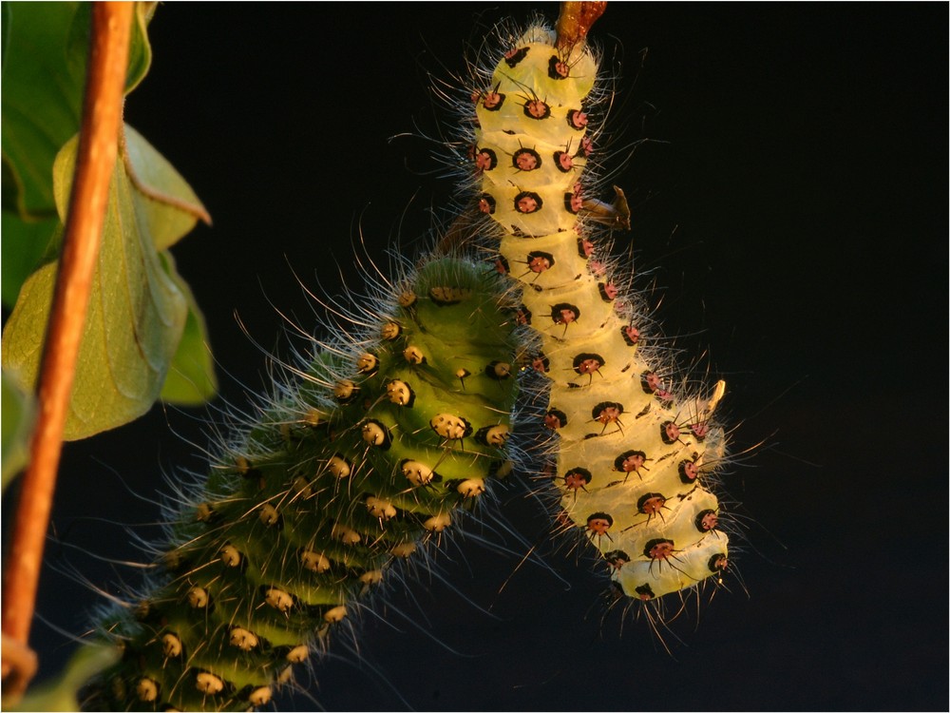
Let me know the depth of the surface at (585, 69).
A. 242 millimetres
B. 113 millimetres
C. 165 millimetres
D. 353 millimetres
B. 113 millimetres
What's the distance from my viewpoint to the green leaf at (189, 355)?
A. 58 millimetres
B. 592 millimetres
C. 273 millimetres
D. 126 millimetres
D. 126 millimetres
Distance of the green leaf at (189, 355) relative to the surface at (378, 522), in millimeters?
21 millimetres.
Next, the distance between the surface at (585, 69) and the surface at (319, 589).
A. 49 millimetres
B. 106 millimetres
A. 49 millimetres
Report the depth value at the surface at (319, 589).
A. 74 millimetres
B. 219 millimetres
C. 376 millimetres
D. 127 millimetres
D. 127 millimetres
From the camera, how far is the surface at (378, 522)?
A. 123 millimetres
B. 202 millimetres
A. 123 millimetres
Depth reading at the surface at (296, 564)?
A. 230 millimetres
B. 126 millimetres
B. 126 millimetres
